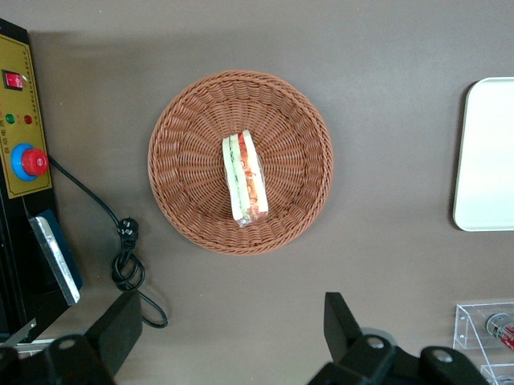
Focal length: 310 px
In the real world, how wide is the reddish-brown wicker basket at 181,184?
Around 291 mm, I'd say.

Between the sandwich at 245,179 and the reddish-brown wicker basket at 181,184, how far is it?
143 mm

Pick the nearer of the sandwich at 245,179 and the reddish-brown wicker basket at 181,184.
The sandwich.

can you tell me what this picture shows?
a wrapped sandwich sits in a round woven basket on a grey surface, with a yellow and black machine on the left, a white tray on the right and black gripper parts along the bottom.

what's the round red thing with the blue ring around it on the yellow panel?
it's a red push button that looks like an emergency stop.

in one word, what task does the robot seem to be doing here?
picking

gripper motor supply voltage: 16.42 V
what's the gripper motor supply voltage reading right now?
the gripper motor supply voltage is 16.42 V.

